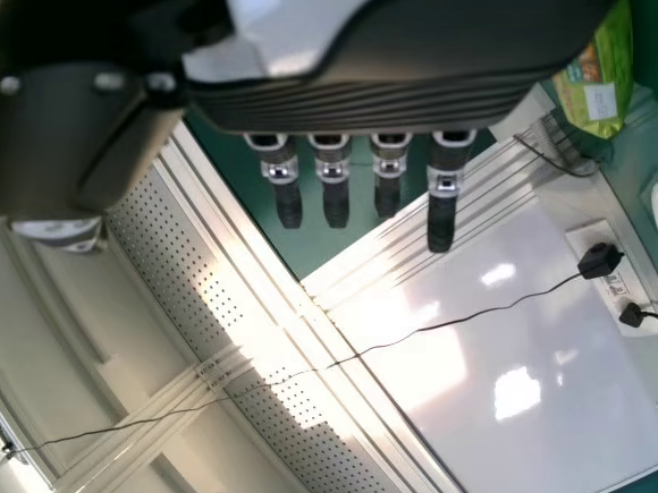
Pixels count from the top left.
excess range of the spot at pixel (163,260) relative to the spot at pixel (580,380): 9.2 in.
excess range of the spot at pixel (491,405) relative to the spot at pixel (64,413): 4.5 in.
excess range of the spot at pixel (507,464) relative to the spot at pixel (591,347): 4.8 in.
the spot at pixel (354,377) camera range: 32.5 in.
